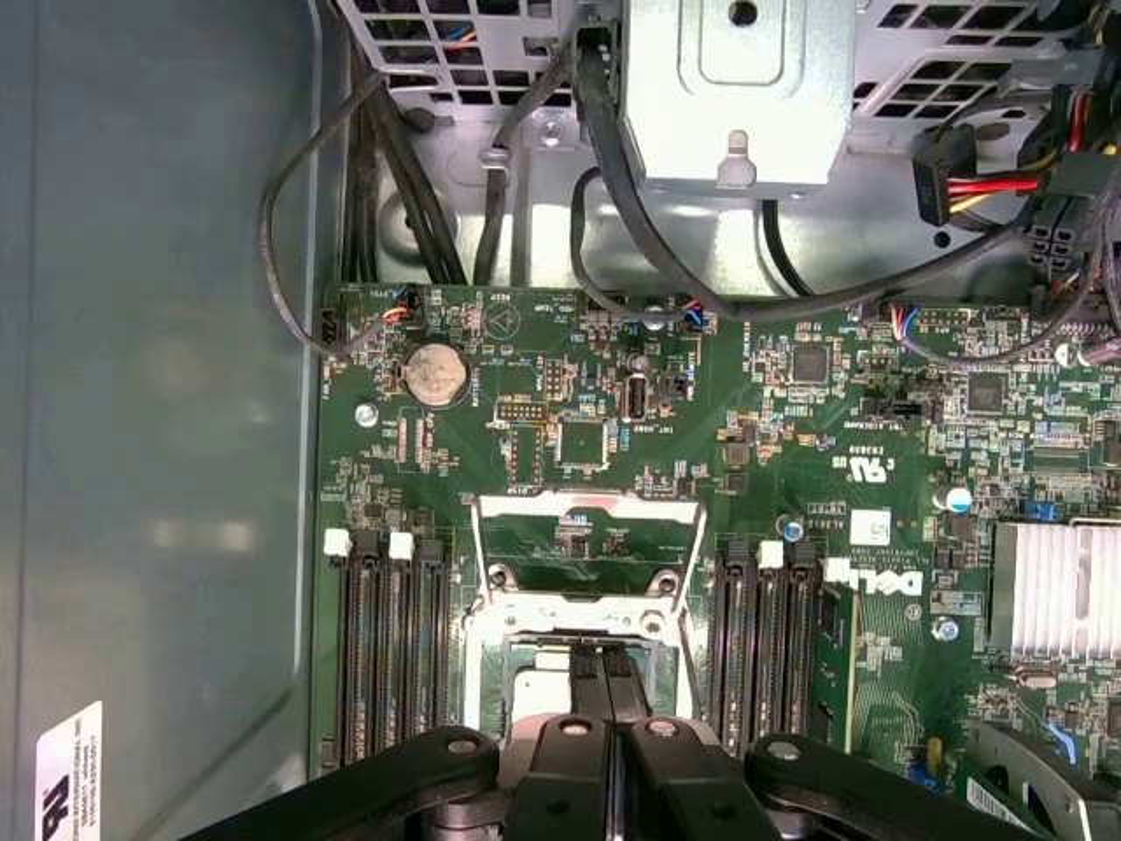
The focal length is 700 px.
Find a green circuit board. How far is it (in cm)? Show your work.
Pixel: (808, 428)
Edge pixels: (317, 529), (992, 544)
Apparent size = sqrt((992 - 317)**2 + (544 - 529)**2) = 675 px
Actual size ~ 22.8 cm
Depth = focal length * actual size / apparent size = 700 * 22.8 / 675 = 23.6 cm
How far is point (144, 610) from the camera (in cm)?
14.8
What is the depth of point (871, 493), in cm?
23.2
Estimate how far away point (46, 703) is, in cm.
12.0
